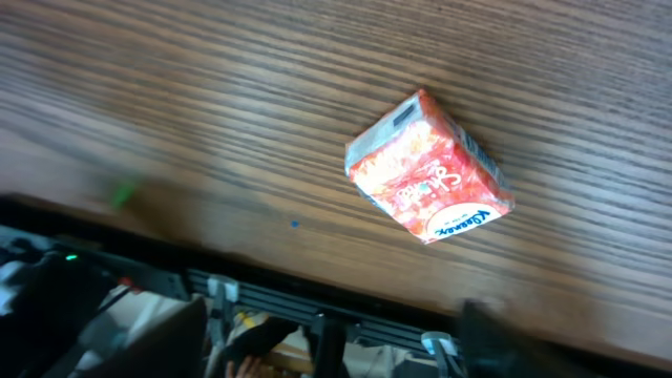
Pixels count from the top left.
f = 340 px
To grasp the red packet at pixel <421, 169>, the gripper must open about 74 millimeters.
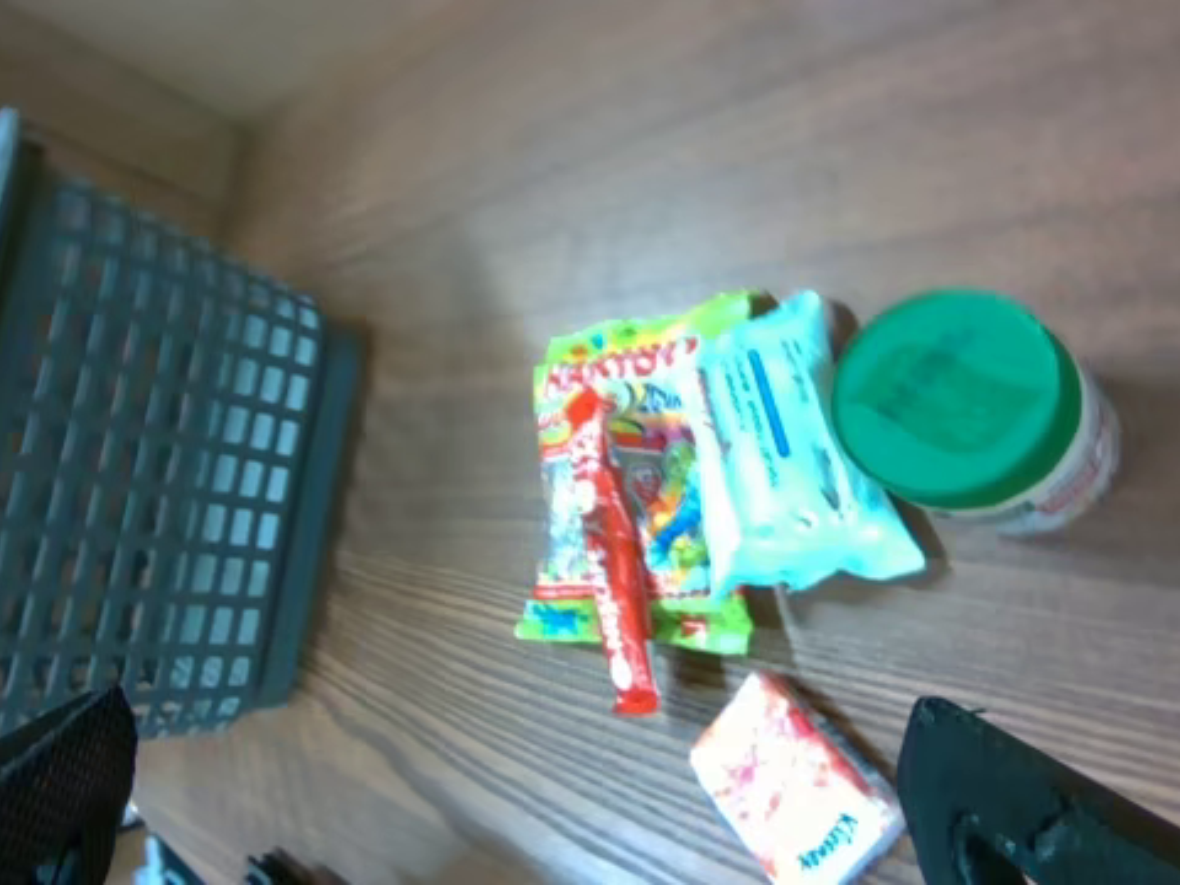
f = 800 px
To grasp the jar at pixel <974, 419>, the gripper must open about 60 millimeters.
